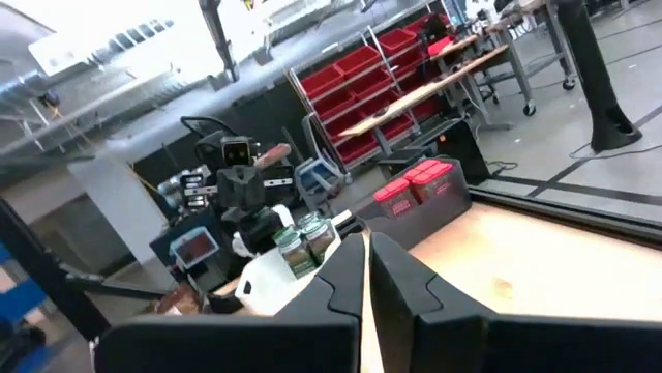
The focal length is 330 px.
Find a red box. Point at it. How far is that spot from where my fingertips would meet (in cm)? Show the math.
Where the fingertips would meet: pixel (363, 243), depth ≈ 10.9 cm
Red box: pixel (325, 79), depth ≈ 408.0 cm
Forward = object depth - fingertip depth = 408.0 - 10.9 = 397.1 cm
Right of the fingertips ≈ -7.9 cm
Down from the fingertips ≈ -133.6 cm
Total distance = sqrt(forward^2 + right^2 + down^2) = sqrt(397.1^2 + (-7.9)^2 + (-133.6)^2) = 419.0 cm
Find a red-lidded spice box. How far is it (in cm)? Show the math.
Position in the image: (394, 197)
Edges: (382, 205), (410, 190)
Apparent size = sqrt((410 - 382)^2 + (205 - 190)^2) = 32 px
Physical size ≈ 5.8 cm
Depth = focal length * physical size / apparent size = 330 * 5.8 / 32 = 59.8 cm
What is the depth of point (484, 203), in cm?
56.5
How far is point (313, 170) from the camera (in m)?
3.49
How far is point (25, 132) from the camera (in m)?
3.83
